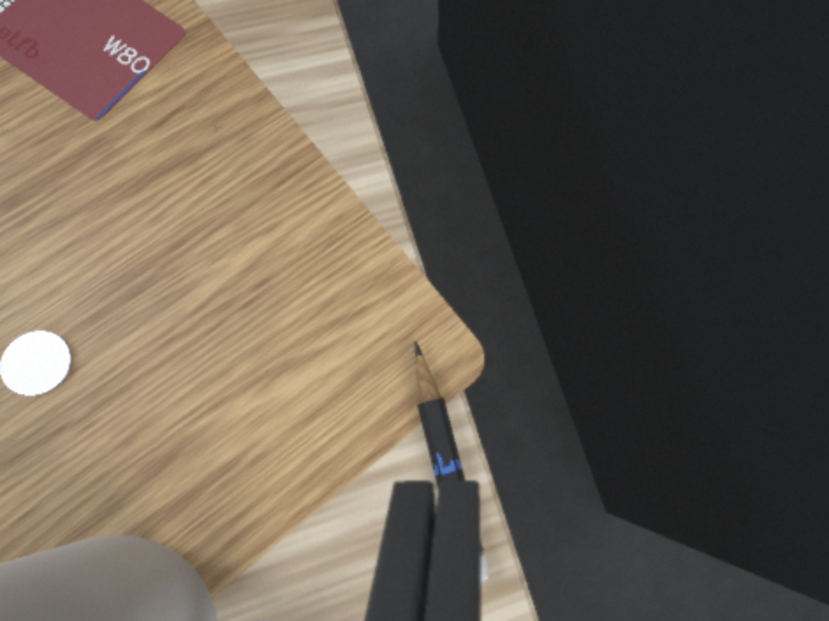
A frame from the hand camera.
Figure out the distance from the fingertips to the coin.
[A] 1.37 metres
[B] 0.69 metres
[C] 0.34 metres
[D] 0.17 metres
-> D
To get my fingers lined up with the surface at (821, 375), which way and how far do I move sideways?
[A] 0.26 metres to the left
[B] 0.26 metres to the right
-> B
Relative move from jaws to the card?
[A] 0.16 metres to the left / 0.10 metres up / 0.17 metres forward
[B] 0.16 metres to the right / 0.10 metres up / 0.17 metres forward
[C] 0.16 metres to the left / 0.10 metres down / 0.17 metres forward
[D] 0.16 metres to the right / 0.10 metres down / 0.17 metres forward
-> A
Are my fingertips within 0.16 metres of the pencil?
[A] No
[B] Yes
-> B
